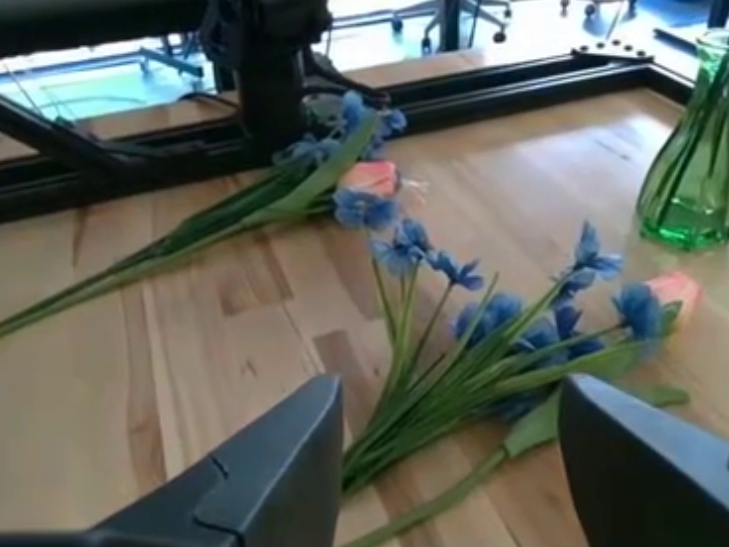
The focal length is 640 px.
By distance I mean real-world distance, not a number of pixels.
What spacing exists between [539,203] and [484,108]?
0.155m

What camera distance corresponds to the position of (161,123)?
0.610 metres

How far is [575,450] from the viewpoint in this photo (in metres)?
0.094

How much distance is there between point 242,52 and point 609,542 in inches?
18.32

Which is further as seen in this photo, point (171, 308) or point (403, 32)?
point (403, 32)

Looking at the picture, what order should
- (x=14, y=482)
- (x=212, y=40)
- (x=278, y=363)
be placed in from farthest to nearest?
(x=212, y=40), (x=278, y=363), (x=14, y=482)

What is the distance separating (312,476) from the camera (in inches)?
3.17

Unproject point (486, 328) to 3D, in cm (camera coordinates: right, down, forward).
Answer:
(6.0, 2.7, 31.3)

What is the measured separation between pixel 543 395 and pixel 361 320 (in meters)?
0.119

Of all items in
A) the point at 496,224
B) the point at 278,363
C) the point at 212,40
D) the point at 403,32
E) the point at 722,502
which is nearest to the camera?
the point at 722,502

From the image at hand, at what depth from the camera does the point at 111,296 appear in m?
0.414

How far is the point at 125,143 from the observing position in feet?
1.722

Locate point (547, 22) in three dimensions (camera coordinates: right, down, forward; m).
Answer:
(0.992, -1.351, 3.444)

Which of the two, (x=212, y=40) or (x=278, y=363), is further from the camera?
(x=212, y=40)

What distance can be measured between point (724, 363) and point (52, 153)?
0.469 m

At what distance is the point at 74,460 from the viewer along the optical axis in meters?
0.311

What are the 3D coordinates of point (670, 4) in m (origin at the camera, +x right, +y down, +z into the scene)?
(1.697, -1.487, 3.487)

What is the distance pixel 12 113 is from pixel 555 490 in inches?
16.79

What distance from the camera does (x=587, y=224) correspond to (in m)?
0.298

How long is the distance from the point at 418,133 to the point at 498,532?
1.274ft

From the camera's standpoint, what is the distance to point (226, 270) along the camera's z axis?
42.9cm

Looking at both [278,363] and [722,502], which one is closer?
[722,502]

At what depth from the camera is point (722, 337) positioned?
342 mm
